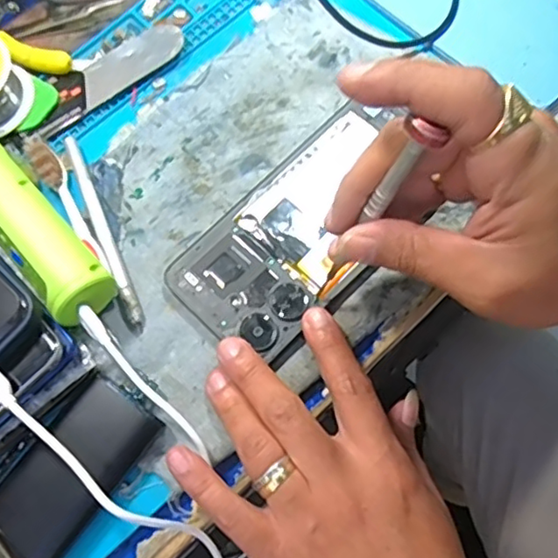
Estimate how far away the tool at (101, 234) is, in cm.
34.0
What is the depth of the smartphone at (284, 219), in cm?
33.4
